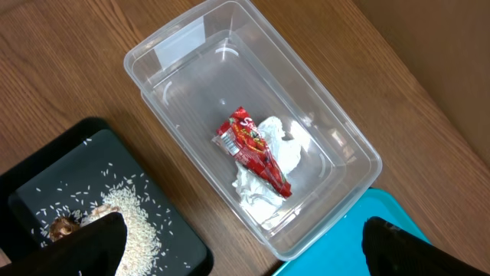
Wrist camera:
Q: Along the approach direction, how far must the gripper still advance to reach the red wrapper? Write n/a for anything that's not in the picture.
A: 9 inches
